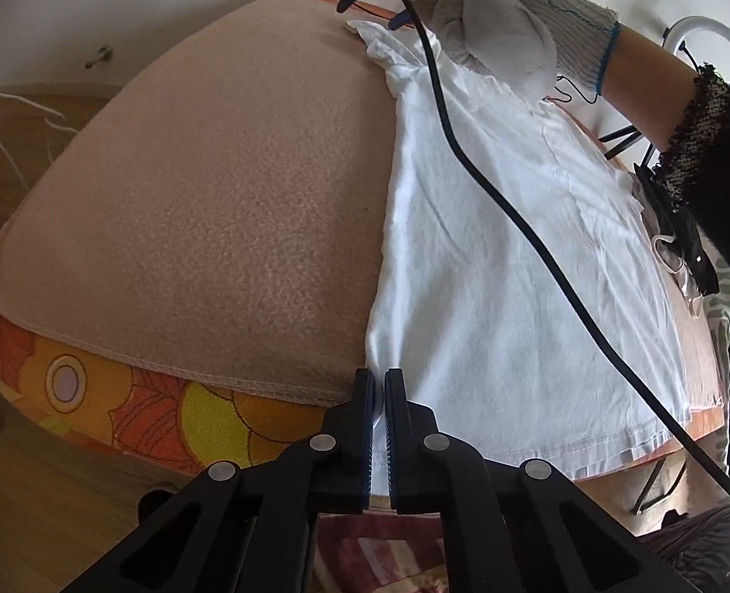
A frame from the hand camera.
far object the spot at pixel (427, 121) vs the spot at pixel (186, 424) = spot at pixel (427, 121)
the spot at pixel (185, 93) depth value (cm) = 16.3
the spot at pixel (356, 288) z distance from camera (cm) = 14.5
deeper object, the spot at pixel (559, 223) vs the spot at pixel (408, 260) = spot at pixel (559, 223)
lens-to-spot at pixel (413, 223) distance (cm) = 16.9
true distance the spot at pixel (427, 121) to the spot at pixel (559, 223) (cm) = 13.4
